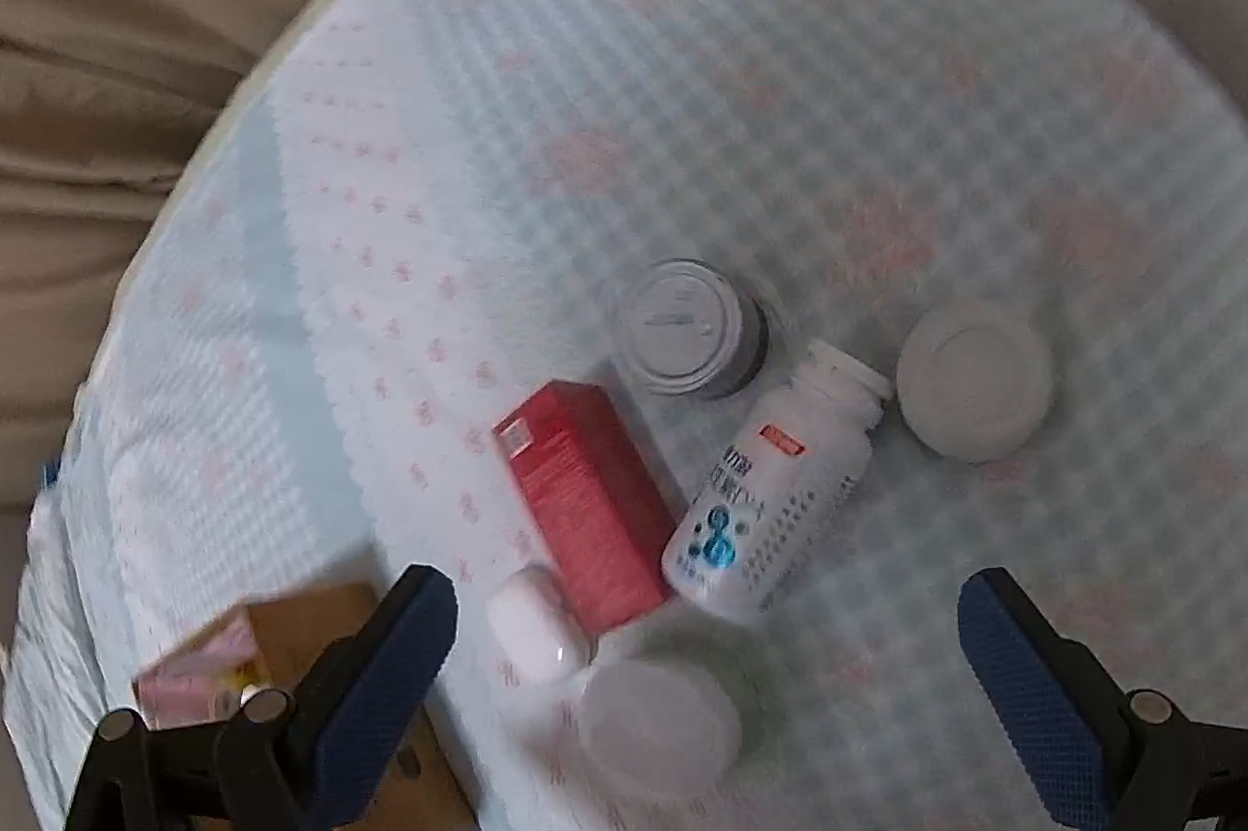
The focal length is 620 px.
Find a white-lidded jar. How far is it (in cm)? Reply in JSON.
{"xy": [975, 379], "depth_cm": 19.0}
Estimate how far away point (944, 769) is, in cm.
20.4
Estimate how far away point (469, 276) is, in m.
0.31
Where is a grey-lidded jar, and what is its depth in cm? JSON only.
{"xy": [687, 329], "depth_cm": 22.5}
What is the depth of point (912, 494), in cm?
22.4
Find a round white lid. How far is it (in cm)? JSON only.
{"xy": [657, 726], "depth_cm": 21.6}
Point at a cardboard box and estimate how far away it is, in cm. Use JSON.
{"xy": [304, 628], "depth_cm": 26.3}
